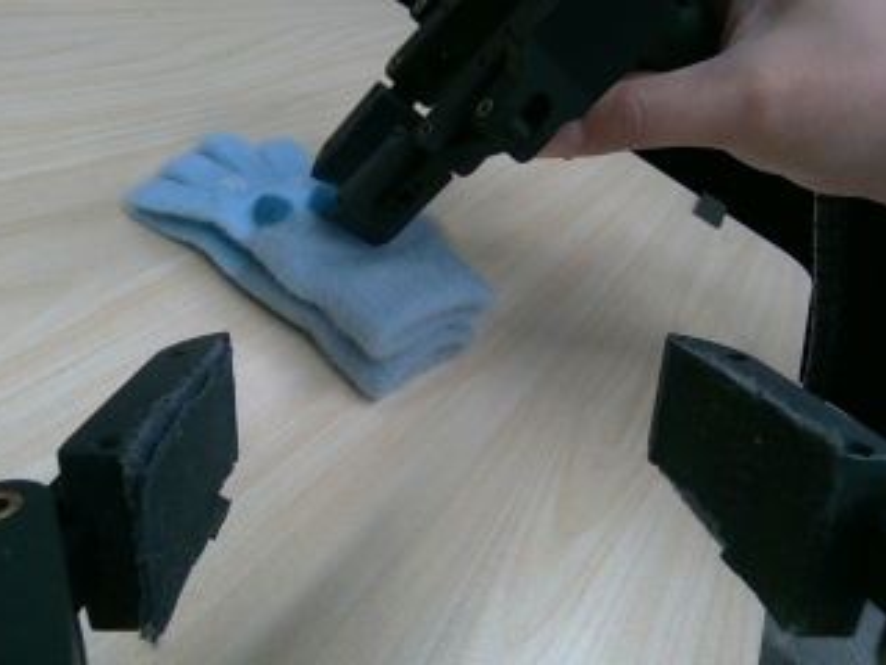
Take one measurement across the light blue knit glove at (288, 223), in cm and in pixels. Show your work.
Actual size: about 13.1 cm
Edge pixels: (194, 151), (457, 353)
Apparent size = sqrt((457 - 194)^2 + (353 - 151)^2) = 332 px
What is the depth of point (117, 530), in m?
0.07
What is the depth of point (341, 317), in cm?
19.0
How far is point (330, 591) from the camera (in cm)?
15.2
